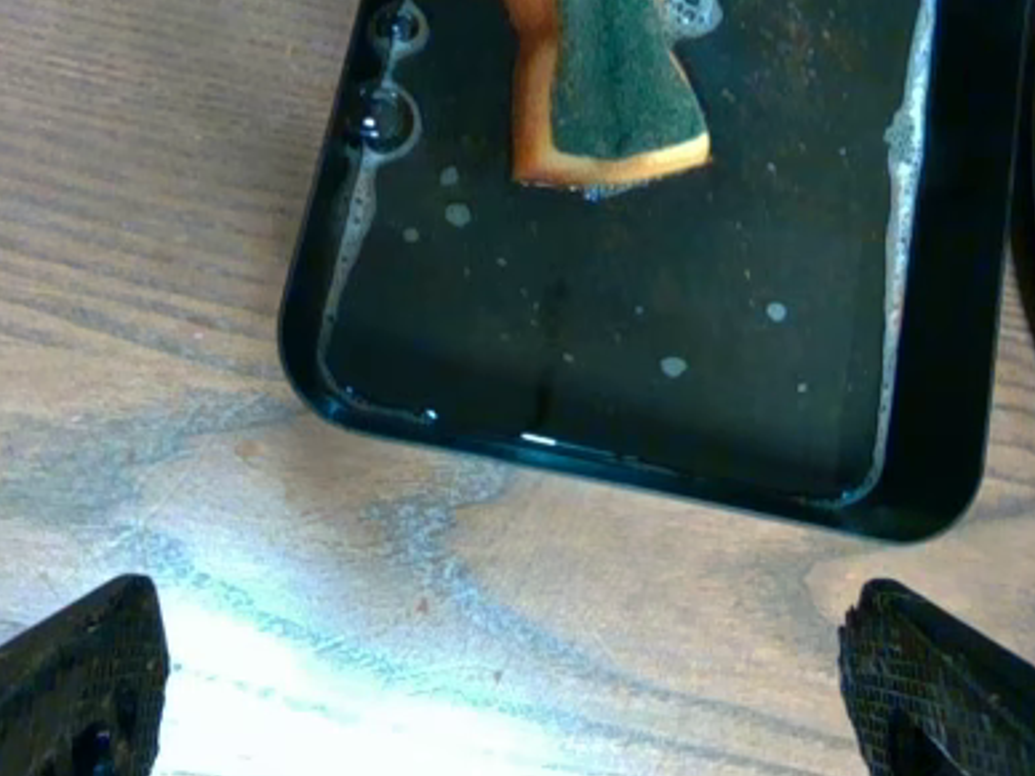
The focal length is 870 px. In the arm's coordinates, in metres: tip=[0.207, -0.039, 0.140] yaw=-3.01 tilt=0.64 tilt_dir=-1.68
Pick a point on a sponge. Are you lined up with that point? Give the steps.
Sponge: pixel (609, 121)
Where the gripper would land if lowered straight down: (406, 526)
Offset right in the image ≈ 0.050 m
Offset up in the image ≈ 0.110 m
Image right, in the arm's axes = (cos(yaw), sin(yaw)) = (cos(-3.01), sin(-3.01)) = (-0.991, -0.131)
Image up, in the arm's axes = (-sin(yaw), cos(yaw)) = (0.131, -0.991)
Move = offset right × image right + offset up × image up = 0.050 × (-0.991, -0.131) + 0.110 × (0.131, -0.991) = (-0.035, -0.116) m
Target = tip + move = (0.207, -0.039) + (-0.035, -0.116) = (0.172, -0.155) m
Distance to move = √((-0.035)² + (-0.116)²) = 0.121 m
Lined up (within 0.02 m)? 0.121 ≥ 0.02, so no
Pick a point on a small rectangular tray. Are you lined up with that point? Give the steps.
Small rectangular tray: pixel (654, 340)
Where the gripper would land if lowered straight down: (406, 526)
Offset right in the image ≈ 0.071 m
Offset up in the image ≈ 0.054 m
Image right, in the arm's axes = (cos(yaw), sin(yaw)) = (cos(-3.01), sin(-3.01)) = (-0.991, -0.131)
Image up, in the arm's axes = (-sin(yaw), cos(yaw)) = (0.131, -0.991)
Move = offset right × image right + offset up × image up = 0.071 × (-0.991, -0.131) + 0.054 × (0.131, -0.991) = (-0.063, -0.063) m
Target = tip + move = (0.207, -0.039) + (-0.063, -0.063) = (0.144, -0.102) m
Distance to move = √((-0.063)² + (-0.063)²) = 0.089 m
Lined up (within 0.02 m)? 0.089 ≥ 0.02, so no
